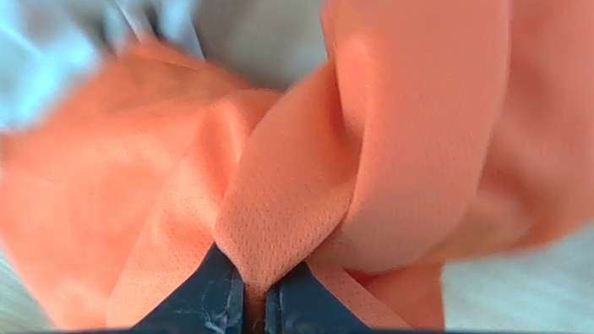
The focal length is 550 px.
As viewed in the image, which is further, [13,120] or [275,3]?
[275,3]

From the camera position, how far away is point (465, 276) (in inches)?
11.53

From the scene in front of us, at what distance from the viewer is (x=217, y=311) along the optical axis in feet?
0.29

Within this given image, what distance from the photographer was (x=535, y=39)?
0.22m

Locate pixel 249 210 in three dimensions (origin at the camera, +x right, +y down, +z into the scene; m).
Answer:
(-0.010, 0.009, 0.114)

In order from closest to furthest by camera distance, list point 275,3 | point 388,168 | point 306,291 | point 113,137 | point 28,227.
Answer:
point 306,291 < point 388,168 < point 113,137 < point 28,227 < point 275,3

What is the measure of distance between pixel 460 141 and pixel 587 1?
5.37 inches

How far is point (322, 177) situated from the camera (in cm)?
12.4

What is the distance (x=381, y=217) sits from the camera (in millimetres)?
122

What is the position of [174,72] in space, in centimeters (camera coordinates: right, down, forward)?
(-6.1, -4.7, 26.9)

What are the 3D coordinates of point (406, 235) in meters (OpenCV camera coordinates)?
(0.025, 0.016, 0.127)

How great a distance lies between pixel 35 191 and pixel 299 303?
219 mm

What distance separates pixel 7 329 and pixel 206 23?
0.982 ft

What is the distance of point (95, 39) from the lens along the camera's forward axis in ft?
0.91

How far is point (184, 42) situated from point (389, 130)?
0.637ft

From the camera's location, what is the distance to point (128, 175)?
0.23 m

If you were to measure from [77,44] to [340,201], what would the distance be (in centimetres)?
21.2

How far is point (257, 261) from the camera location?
0.11m

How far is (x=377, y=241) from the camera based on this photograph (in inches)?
4.88

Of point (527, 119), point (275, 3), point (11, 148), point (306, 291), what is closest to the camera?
point (306, 291)

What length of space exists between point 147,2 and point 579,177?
20.3 centimetres

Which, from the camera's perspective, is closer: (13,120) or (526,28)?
(526,28)
